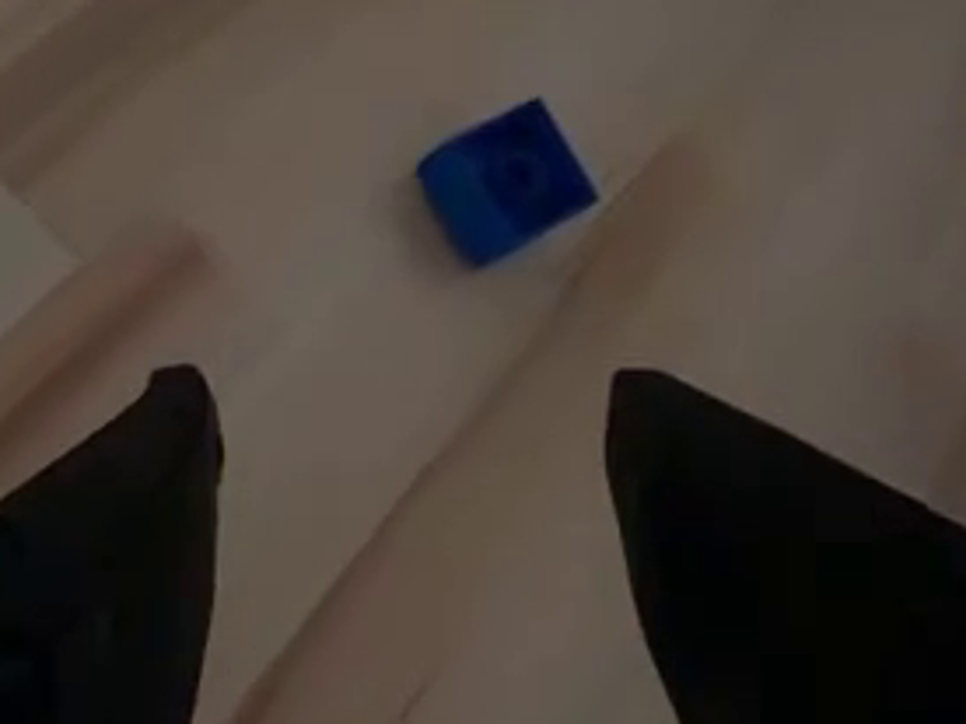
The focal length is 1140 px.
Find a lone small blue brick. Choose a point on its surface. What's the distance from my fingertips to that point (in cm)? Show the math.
Where the fingertips would meet: pixel (424, 429), depth: about 11.0 cm
Lone small blue brick: pixel (505, 176), depth: about 28.8 cm
Forward = object depth - fingertip depth = 28.8 - 11.0 = 17.8 cm
Right of the fingertips: about 3.7 cm
Down from the fingertips: about -3.3 cm
Straight-line distance = sqrt(forward^2 + right^2 + down^2) = sqrt(17.8^2 + 3.7^2 + (-3.3)^2) = 18.5 cm
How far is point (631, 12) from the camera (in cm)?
34.9
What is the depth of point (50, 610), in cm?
6.2
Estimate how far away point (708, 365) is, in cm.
31.8
